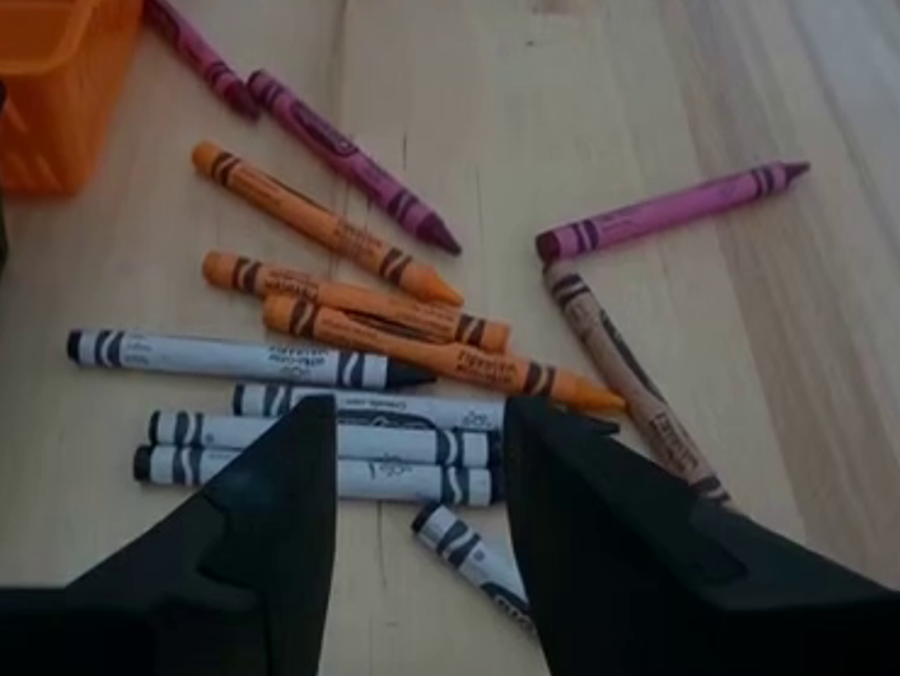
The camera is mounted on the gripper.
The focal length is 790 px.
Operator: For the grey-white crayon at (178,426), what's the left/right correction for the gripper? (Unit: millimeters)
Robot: 50 mm left to line up with the grey-white crayon at (178,426).
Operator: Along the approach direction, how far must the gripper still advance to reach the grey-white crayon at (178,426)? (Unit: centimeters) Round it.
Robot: Something like 7 cm.
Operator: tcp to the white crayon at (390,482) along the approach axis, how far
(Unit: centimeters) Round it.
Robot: 6 cm along the approach axis.
